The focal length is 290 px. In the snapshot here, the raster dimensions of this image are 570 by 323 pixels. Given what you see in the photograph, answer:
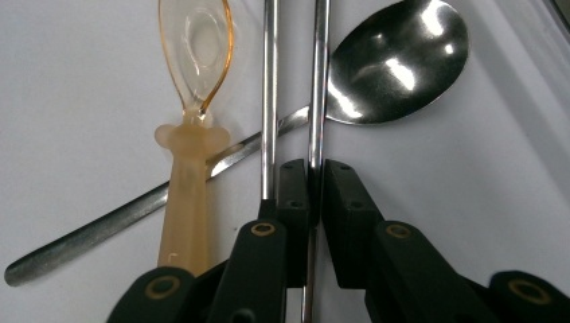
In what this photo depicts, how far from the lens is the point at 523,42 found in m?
0.106

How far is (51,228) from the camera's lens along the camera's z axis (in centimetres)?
11.4

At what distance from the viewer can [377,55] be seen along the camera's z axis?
0.320ft

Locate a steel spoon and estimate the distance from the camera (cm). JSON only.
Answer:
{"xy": [395, 63], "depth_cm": 9.6}

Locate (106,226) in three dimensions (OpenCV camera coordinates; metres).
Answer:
(-0.069, 0.025, 0.112)

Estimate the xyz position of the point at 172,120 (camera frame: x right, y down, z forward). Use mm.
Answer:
(-43, -16, 111)

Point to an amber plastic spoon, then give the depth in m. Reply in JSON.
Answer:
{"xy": [191, 154], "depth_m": 0.102}

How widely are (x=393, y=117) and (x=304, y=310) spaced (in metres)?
0.074

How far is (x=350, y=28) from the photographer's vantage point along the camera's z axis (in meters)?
0.105

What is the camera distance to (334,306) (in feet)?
0.354

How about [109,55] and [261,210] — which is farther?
[109,55]

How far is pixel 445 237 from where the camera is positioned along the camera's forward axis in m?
0.109

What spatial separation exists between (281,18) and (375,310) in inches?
3.93

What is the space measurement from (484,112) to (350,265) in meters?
0.080

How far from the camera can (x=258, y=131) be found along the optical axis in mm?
110

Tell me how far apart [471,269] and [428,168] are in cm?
4.1

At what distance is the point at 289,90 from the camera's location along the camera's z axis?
10.9 centimetres

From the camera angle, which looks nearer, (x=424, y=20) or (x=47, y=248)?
(x=424, y=20)
